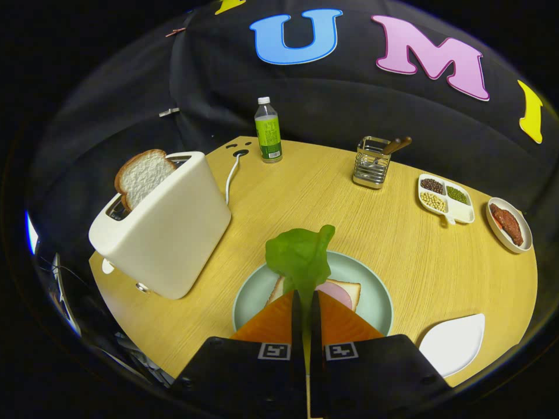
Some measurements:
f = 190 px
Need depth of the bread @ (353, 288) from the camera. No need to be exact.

8 inches

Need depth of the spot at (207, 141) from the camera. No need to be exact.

36 inches

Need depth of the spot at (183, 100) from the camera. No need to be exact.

28 inches

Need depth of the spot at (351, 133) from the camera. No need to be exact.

21 inches

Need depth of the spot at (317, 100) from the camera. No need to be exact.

20 inches

